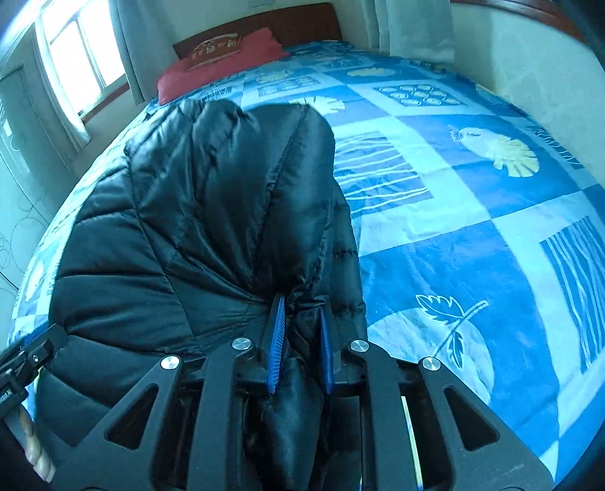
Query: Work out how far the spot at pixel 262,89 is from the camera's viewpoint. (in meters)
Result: 0.540
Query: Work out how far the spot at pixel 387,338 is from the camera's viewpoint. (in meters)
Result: 0.136
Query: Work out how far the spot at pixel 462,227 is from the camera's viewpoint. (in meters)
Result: 0.167
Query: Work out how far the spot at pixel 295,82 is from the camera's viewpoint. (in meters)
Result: 0.523
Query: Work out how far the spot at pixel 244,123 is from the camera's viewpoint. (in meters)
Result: 0.149
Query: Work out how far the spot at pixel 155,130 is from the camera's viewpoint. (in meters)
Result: 0.154
